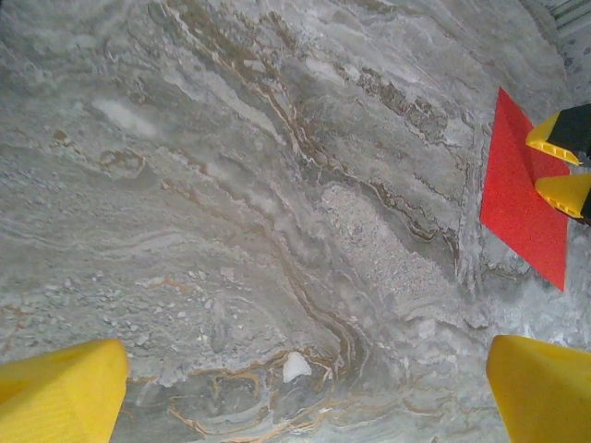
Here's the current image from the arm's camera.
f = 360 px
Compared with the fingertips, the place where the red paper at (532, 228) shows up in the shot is higher.
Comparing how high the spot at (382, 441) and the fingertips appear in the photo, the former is lower.
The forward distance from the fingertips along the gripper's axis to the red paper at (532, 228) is 32.7 cm.
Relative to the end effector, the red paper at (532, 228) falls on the right.
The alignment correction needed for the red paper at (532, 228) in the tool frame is 27.9 cm right and 12.4 cm down.
